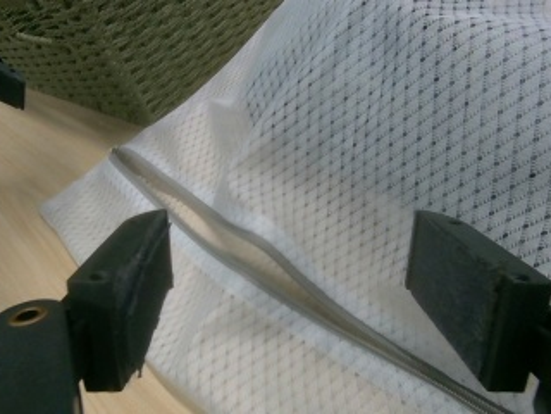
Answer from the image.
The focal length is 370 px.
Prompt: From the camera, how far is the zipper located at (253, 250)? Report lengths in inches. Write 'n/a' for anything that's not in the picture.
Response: approx. 8.9 inches

